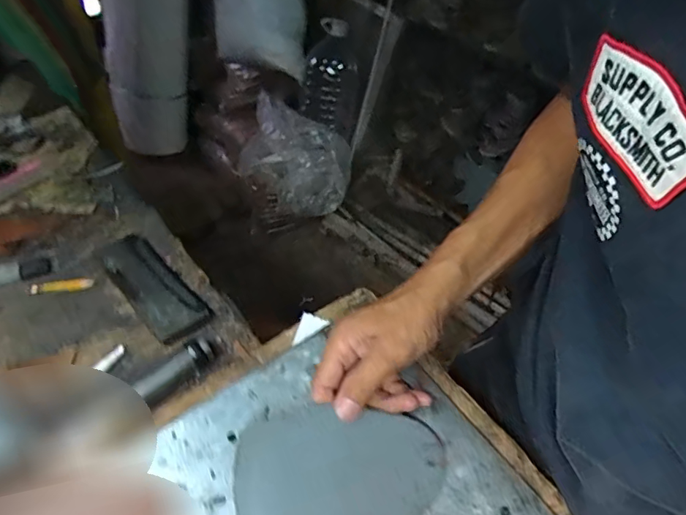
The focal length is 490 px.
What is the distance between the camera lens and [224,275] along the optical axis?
1.620 metres

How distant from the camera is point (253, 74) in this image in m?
1.695

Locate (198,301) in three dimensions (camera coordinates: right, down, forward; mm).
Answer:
(-147, 44, 496)

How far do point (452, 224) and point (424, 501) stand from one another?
1436 mm

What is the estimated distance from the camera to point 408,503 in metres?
0.359

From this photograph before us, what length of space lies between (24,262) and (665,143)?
0.577 metres

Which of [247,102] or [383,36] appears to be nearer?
[383,36]

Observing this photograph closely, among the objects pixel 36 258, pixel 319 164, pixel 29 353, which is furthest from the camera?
pixel 319 164

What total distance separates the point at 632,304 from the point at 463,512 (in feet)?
0.666

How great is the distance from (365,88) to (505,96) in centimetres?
43.8

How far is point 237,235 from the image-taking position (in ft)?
5.501

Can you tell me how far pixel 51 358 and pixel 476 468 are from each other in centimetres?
38.4

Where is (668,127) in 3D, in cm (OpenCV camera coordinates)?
(13.7, -5.5, 20.6)

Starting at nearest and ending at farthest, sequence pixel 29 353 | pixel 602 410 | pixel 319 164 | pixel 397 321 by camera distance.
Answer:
pixel 602 410 → pixel 397 321 → pixel 29 353 → pixel 319 164

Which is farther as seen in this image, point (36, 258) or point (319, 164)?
point (319, 164)

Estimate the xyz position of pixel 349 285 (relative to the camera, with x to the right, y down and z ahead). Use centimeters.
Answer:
(2.1, 9.6, 166.5)

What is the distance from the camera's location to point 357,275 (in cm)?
166.4

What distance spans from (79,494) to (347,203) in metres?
1.477

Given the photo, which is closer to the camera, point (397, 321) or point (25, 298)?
point (397, 321)

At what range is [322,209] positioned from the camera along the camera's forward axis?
5.394 ft

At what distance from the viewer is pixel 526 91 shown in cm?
149.3

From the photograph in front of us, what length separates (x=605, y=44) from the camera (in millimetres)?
229

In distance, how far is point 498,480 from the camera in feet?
1.222
